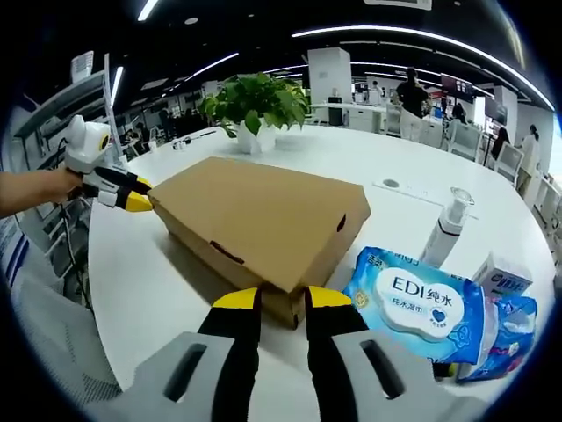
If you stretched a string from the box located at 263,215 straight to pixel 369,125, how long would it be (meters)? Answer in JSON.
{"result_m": 3.06}

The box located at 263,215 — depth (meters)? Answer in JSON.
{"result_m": 0.16}

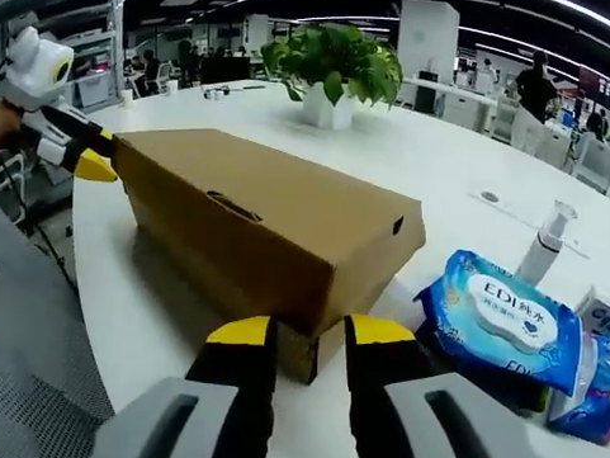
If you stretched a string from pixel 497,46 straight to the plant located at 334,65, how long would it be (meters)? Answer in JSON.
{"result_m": 6.65}

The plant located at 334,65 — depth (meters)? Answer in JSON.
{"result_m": 0.53}

